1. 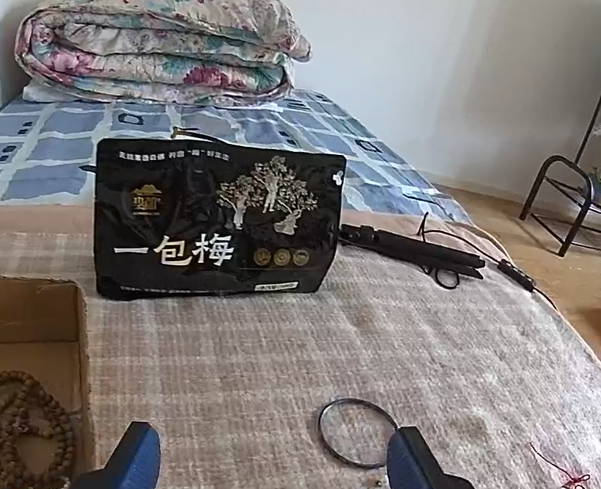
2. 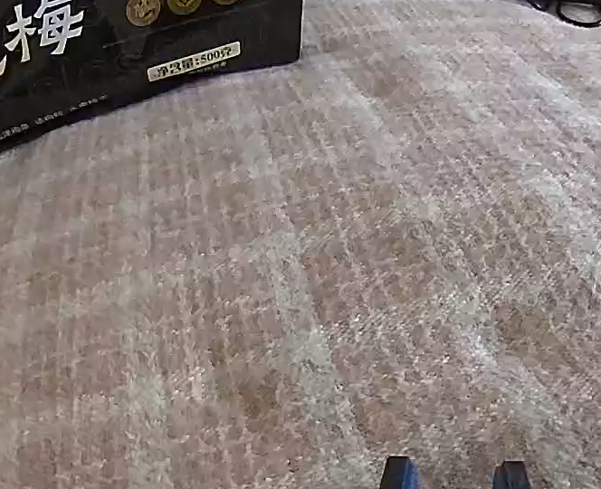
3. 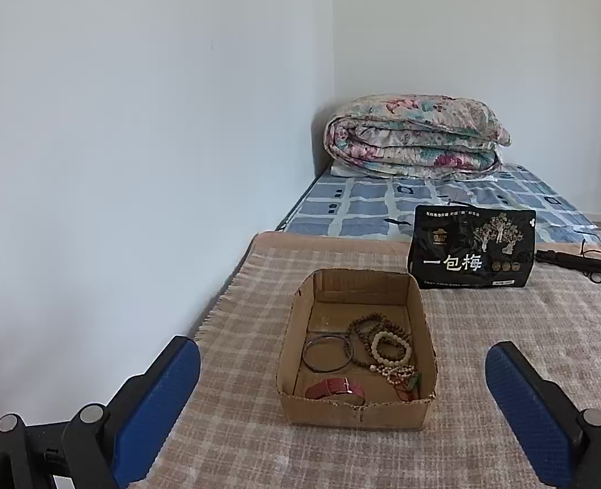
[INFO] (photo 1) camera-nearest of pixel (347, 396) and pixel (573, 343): pixel (347, 396)
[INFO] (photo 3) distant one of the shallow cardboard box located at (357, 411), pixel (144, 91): pixel (144, 91)
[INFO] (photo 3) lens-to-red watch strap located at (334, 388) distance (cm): 33.3
